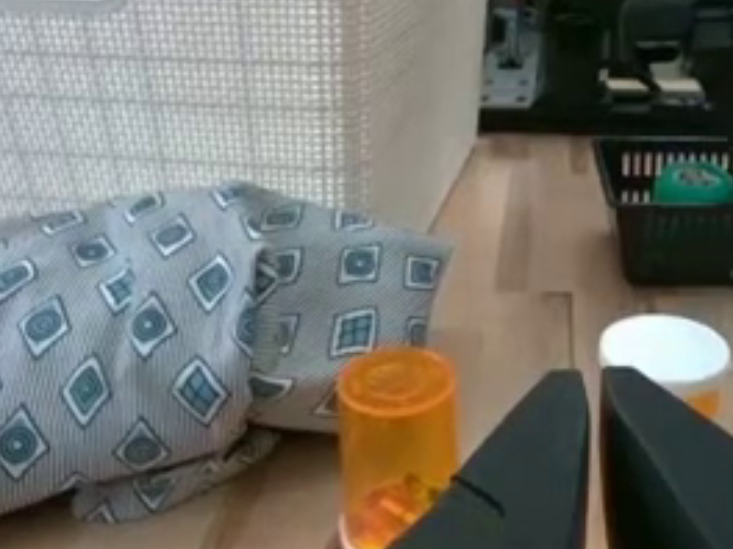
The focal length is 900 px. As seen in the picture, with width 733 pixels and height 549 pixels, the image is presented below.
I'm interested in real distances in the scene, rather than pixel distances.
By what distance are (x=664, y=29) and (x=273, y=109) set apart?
0.671 ft

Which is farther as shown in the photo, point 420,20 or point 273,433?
point 420,20

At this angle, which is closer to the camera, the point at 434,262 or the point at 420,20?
the point at 434,262

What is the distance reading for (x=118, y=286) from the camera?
352 mm

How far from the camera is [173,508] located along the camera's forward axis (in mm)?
365

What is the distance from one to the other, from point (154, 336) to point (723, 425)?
237 mm

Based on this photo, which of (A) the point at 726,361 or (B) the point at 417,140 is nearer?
(A) the point at 726,361

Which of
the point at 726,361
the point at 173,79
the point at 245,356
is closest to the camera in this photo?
the point at 726,361

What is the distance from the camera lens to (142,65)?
1.301 feet

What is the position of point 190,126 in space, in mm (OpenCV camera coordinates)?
(-75, -65, 408)

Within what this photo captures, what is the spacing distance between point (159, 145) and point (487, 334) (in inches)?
7.21

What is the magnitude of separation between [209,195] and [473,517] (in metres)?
0.308

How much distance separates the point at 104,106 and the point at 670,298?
0.990 feet

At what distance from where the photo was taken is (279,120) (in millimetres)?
399

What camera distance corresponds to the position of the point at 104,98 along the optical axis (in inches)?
16.10

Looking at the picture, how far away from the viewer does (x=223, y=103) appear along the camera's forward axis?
1.312ft

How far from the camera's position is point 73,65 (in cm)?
40.3

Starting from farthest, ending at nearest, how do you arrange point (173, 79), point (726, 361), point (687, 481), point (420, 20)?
point (420, 20) → point (173, 79) → point (726, 361) → point (687, 481)

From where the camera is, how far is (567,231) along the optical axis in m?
0.574

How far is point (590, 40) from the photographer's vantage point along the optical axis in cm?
71.0

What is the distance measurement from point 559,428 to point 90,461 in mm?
292

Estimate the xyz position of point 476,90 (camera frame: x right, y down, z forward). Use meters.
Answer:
(0.087, -0.144, 0.692)

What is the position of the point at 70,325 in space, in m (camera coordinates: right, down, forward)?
(-0.104, 0.018, 0.346)
